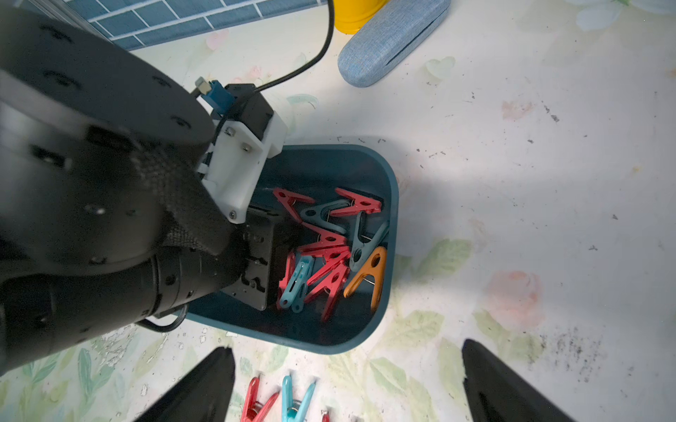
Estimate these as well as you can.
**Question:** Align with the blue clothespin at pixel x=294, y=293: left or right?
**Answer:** Left

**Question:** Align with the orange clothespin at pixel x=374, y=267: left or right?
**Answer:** Right

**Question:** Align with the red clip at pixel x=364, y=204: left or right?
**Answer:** Right

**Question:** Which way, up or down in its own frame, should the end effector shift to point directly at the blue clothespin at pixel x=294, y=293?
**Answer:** Down

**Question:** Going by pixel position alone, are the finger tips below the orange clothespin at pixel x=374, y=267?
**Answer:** Yes

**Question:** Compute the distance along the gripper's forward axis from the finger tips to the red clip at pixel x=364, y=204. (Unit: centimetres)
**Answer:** 18 centimetres

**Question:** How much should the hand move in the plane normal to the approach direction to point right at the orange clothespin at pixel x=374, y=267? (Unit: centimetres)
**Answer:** Right by 3 centimetres, down by 5 centimetres

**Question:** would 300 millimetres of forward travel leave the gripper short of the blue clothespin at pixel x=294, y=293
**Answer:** No

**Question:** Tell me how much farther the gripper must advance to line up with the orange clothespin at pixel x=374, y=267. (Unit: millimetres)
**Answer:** 124 millimetres

